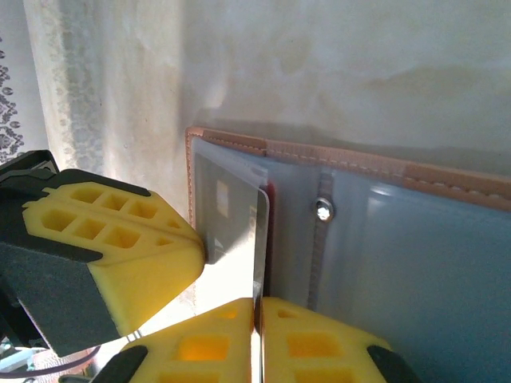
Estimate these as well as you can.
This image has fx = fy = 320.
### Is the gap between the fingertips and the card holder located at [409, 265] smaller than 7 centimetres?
Yes

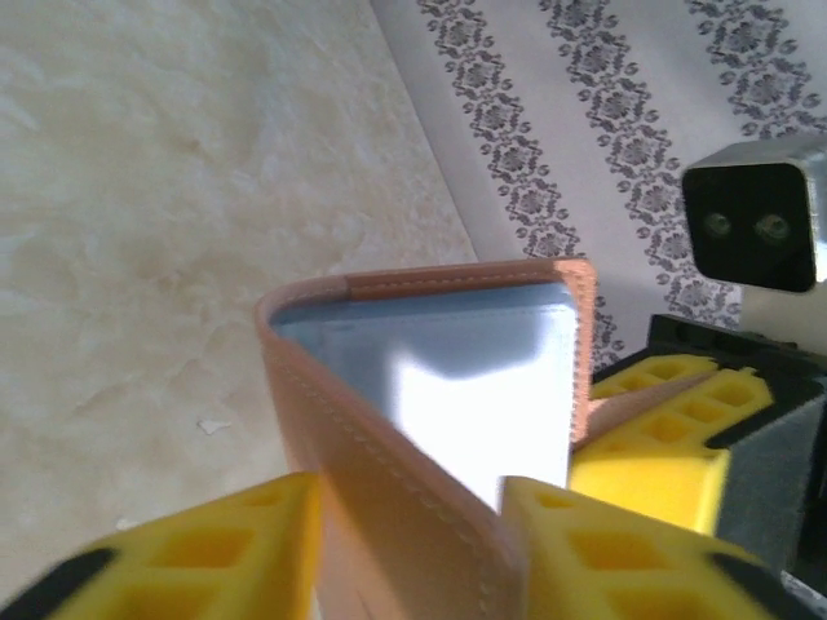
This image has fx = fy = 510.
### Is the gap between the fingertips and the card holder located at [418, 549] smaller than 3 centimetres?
Yes

